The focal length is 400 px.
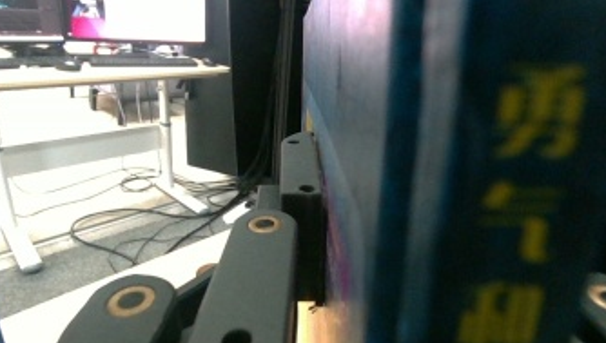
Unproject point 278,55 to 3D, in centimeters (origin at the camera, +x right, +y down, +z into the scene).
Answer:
(-10.5, -49.9, 169.0)

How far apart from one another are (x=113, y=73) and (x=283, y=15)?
0.704 metres

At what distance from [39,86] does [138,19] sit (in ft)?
2.192

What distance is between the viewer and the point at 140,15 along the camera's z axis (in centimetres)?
182.5

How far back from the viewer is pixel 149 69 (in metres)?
1.637

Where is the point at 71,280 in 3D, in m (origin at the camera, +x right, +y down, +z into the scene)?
(-0.868, 0.409, 1.477)

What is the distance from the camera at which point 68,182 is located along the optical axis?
2.242 meters

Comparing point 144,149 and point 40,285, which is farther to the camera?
point 144,149

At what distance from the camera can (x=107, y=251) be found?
5.465 feet

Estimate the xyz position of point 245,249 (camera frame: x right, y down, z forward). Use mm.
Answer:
(-11, 14, 73)

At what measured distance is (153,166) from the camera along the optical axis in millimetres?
2520

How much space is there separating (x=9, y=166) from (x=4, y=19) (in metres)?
0.587

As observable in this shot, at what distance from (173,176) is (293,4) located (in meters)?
1.199

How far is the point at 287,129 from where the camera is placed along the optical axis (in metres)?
1.737

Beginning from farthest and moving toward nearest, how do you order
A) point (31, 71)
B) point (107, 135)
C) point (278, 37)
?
point (107, 135) → point (278, 37) → point (31, 71)

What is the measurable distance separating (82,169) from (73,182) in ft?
0.558

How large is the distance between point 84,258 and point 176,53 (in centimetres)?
103.6

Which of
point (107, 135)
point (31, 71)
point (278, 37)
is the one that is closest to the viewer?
point (31, 71)

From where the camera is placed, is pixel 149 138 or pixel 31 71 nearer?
pixel 31 71

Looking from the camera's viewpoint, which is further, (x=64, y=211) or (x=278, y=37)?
(x=64, y=211)

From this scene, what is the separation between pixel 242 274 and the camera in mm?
66

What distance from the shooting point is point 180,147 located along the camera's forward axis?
2680 mm

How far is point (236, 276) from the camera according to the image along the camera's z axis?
66mm
